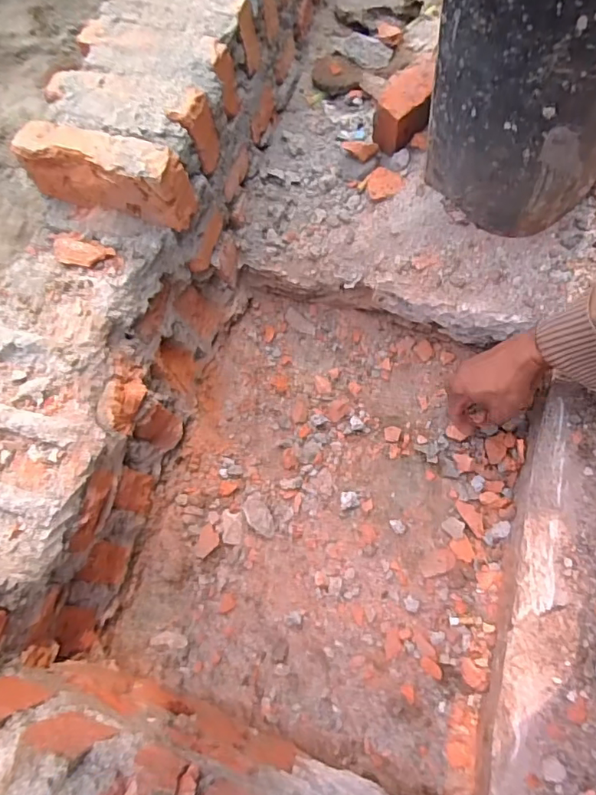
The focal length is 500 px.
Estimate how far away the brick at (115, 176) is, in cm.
50.2
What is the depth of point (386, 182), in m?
0.644
